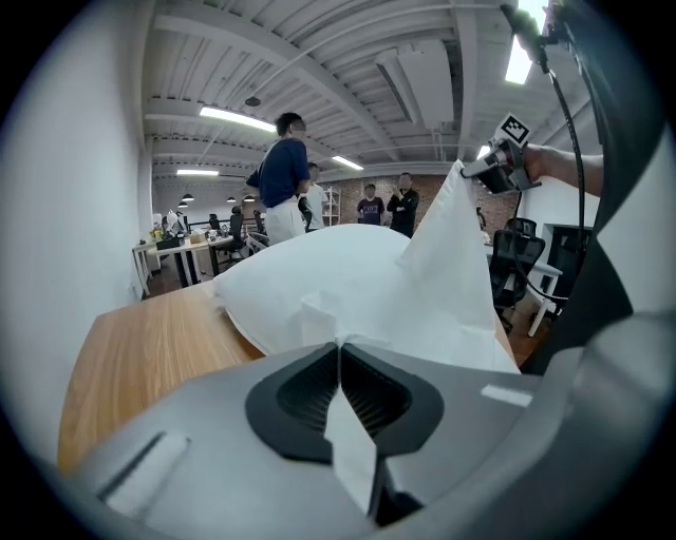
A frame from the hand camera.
Okay, the point at (407, 225) versus the point at (271, 205): which one's closer to the camera?
A. the point at (407, 225) B. the point at (271, 205)
B.
Estimate how far from the lens the point at (221, 353) is.
A. 20 centimeters B. 41 centimeters
A.
Find the distance between the point at (235, 210) and the camera.
A. 287 centimeters B. 435 centimeters
A.
